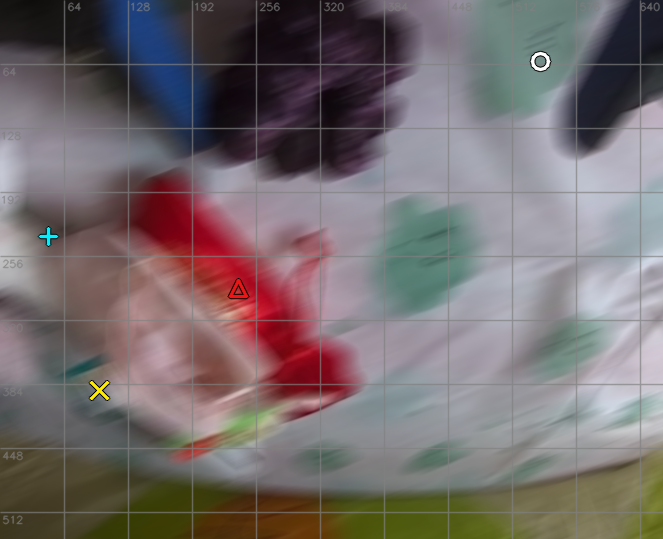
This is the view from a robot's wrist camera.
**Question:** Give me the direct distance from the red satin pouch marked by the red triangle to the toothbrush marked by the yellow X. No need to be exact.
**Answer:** ~13 centimetres

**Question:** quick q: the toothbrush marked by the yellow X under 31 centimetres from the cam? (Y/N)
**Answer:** Y

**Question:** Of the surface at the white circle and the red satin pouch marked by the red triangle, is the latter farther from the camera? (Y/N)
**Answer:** Y

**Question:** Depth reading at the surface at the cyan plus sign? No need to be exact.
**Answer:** ~15 centimetres

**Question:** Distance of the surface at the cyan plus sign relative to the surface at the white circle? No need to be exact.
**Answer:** ~20 centimetres

